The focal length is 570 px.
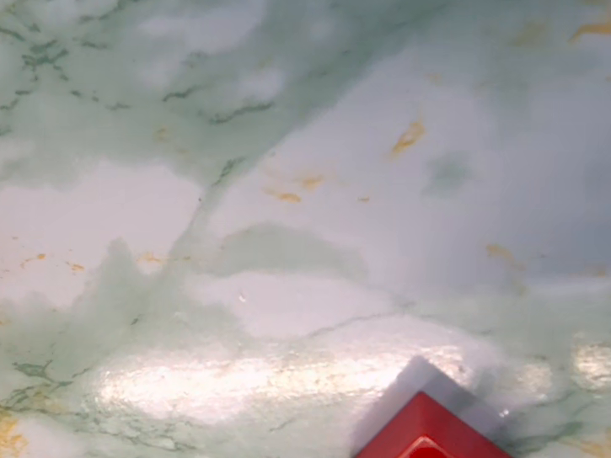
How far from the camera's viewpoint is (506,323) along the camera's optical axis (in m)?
0.148

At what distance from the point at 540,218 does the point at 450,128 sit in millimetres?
27

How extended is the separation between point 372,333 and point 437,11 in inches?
2.68

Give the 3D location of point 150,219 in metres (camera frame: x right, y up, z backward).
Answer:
(-0.041, 0.003, -0.149)

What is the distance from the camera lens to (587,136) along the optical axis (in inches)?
5.40

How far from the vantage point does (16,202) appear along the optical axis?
0.151 m

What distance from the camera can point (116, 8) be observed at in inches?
5.41

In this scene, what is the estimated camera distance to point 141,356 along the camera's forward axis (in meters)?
0.160

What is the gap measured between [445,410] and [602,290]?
0.041 metres

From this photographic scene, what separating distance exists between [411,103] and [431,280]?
0.126 feet

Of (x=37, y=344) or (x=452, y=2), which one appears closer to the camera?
(x=452, y=2)

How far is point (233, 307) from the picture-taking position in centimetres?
15.3

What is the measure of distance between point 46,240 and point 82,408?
0.053 metres

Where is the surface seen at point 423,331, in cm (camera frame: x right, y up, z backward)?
(2.7, -2.4, -15.0)

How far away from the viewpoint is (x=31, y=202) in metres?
0.151

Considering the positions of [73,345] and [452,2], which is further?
[73,345]

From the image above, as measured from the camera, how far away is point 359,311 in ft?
0.494

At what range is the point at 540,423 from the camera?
0.503ft

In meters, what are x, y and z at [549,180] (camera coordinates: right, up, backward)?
(0.048, 0.008, -0.140)

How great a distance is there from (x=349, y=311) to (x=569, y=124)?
57 mm

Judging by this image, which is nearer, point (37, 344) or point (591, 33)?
point (591, 33)
